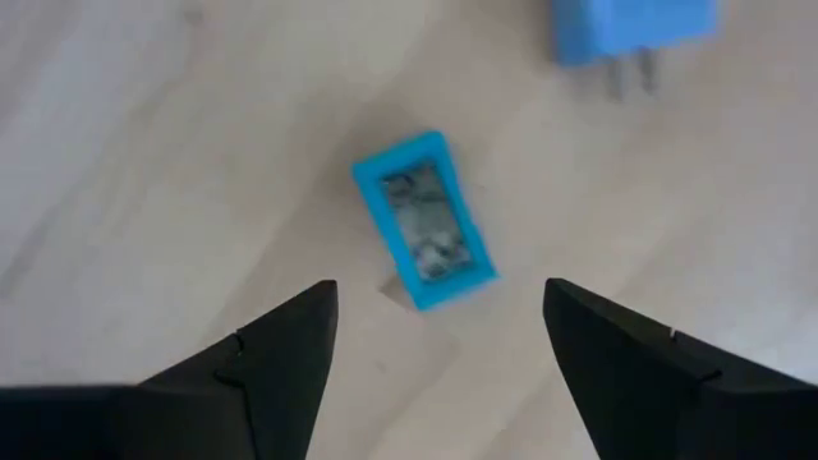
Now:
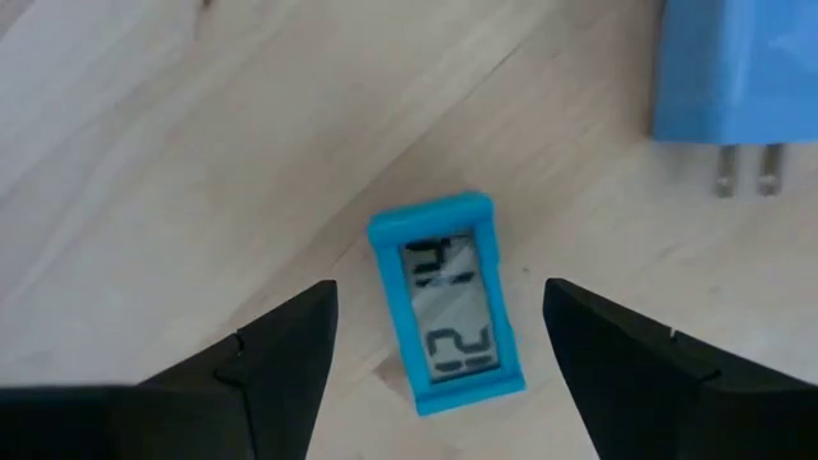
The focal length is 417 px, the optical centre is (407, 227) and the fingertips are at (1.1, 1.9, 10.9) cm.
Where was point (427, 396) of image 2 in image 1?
[421, 295]
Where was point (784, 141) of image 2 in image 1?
[651, 42]
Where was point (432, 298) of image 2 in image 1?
[410, 216]
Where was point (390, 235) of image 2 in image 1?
[369, 175]
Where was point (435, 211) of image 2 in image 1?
[401, 151]
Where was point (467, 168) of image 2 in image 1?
[418, 112]
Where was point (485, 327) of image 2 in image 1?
[455, 234]
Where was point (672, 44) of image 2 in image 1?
out of view
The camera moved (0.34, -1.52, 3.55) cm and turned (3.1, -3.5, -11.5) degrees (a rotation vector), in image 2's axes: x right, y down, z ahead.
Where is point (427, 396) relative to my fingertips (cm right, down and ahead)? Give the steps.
Match in image 1: (421, 295)
Lens distortion: small
Corrected for the turn = (421, 295) rotated by (-3.1, 3.5, 11.5) degrees = (430, 323)
Parallax in y = 323 - 396 = -73 px
Pixels from centre = 323 - 227 = 96 px
Depth = (focal length * move down - pixels from centre * move ahead) / parallax = (417 * (-1.52) - 96 * 3.55) / (-73) = (-633.84 - 340.8) / (-73) = -974.64 / (-73) = 13.4 cm
Right of the camera = (x - centre x) * depth / focal length = (427 - 407) * 13.4 / 417 = 0.6 cm
Down from the camera = (y - centre y) * depth / focal length = (396 - 227) * 13.4 / 417 = 5.4 cm
Offset = (right, down, depth) - fingertips = (0.6, 5.4, 13.4) - (1.1, 1.9, 10.9) = (-0.5, 3.5, 2.5) cm
Would the fingertips close on that exact spot? no
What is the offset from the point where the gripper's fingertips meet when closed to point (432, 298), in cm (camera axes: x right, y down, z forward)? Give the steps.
Match in image 1: (410, 216)
Lens distortion: small
Corrected for the turn = (410, 216) rotated by (-3.1, 3.5, 11.5) degrees = (435, 242)
Parallax in y = 242 - 298 = -56 px
Pixels from centre = 242 - 227 = 15 px
Depth = (focal length * move down - pixels from centre * move ahead) / parallax = (417 * (-1.52) - 15 * 3.55) / (-56) = (-633.84 - 53.25) / (-56) = -687.09 / (-56) = 12.3 cm
Right of the camera = (x - centre x) * depth / focal length = (432 - 407) * 12.3 / 417 = 0.7 cm
Down from the camera = (y - centre y) * depth / focal length = (298 - 227) * 12.3 / 417 = 2.1 cm
Offset = (right, down, depth) - fingertips = (0.7, 2.1, 12.3) - (1.1, 1.9, 10.9) = (-0.4, 0.2, 1.4) cm
Would the fingertips close on that exact spot? maybe
